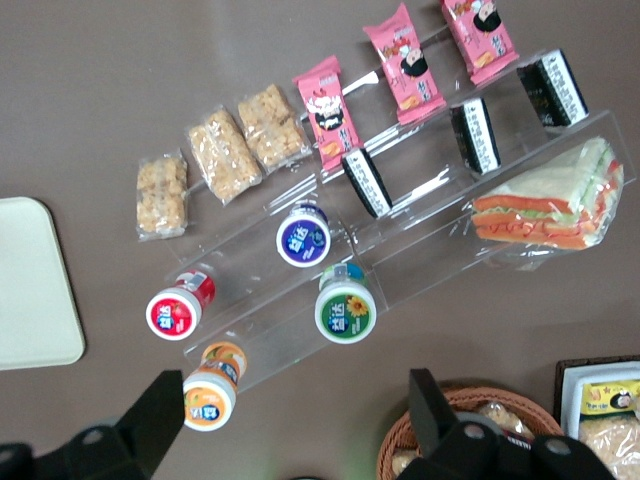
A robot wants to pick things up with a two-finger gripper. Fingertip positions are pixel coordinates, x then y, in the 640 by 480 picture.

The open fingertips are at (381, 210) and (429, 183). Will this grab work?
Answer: No

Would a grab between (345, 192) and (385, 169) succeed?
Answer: Yes

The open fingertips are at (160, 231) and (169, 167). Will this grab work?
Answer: No

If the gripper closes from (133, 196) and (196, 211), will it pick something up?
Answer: Yes

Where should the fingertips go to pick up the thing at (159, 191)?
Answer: [[133, 199], [194, 193]]

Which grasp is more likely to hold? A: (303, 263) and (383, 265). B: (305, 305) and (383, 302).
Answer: B

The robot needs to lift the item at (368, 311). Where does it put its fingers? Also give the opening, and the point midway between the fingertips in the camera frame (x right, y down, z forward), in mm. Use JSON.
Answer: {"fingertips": [[305, 305], [383, 299]], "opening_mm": 75, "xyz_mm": [19, 59, 370]}

